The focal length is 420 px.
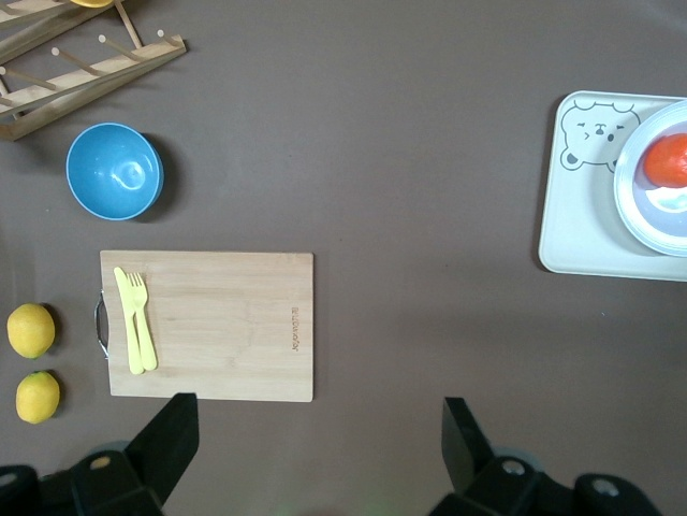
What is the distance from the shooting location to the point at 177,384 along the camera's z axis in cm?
66.5

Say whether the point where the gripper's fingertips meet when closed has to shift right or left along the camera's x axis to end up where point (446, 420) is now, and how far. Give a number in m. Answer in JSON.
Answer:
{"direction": "right", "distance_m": 0.045}

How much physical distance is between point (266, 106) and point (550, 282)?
507 mm

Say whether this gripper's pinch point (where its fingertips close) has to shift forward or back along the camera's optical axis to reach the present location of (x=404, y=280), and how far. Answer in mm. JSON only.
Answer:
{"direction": "forward", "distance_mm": 482}

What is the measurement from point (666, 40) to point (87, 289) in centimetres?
94.3

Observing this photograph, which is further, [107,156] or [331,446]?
[331,446]

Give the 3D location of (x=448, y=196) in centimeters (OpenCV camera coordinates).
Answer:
(15.3, -10.0, 62.8)

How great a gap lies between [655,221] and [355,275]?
460 millimetres

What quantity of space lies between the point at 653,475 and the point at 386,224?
60.3 centimetres

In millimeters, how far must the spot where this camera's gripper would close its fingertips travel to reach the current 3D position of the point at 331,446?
573

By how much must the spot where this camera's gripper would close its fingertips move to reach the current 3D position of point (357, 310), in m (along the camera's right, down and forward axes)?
(0.028, 0.012, 0.489)

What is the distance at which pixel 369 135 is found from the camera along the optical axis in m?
0.618

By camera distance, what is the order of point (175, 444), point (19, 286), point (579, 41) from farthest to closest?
point (19, 286)
point (579, 41)
point (175, 444)

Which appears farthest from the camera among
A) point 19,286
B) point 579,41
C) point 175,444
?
point 19,286

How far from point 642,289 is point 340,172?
1.643ft

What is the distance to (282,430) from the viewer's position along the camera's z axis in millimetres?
682

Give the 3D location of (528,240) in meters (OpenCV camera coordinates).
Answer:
(0.278, -0.034, 0.634)

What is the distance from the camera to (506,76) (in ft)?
1.978

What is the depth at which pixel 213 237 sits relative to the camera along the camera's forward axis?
0.642 metres

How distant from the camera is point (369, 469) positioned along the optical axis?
0.689 metres

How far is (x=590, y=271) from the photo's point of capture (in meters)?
0.634

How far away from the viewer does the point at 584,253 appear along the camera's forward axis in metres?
0.631

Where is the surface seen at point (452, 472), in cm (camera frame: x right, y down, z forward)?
(3.4, 6.8, 13.5)

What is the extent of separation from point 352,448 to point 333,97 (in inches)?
21.88

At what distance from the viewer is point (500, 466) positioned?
10.7 cm

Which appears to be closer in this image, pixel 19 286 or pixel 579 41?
pixel 579 41

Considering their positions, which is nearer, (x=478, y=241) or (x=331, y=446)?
(x=478, y=241)
